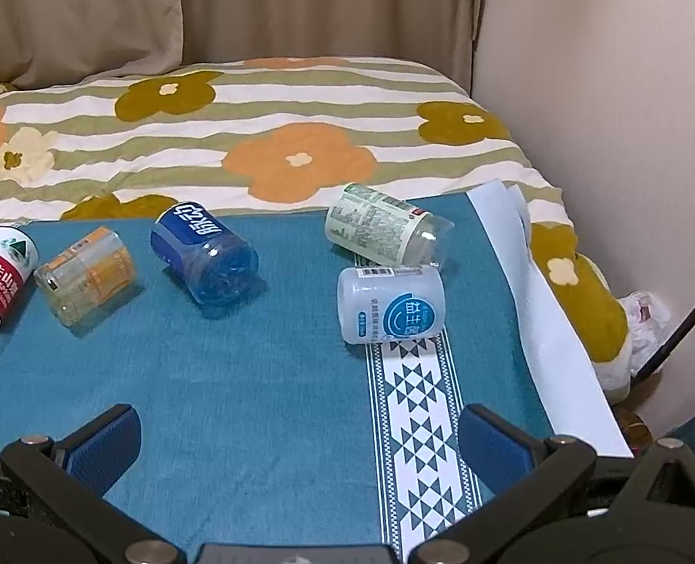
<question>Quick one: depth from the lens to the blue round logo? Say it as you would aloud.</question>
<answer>Thirty-six centimetres.</answer>
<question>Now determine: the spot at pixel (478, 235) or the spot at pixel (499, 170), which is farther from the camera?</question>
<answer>The spot at pixel (499, 170).</answer>
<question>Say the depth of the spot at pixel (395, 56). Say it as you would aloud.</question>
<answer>One hundred forty-six centimetres.</answer>
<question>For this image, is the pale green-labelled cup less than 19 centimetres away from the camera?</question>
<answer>No.</answer>
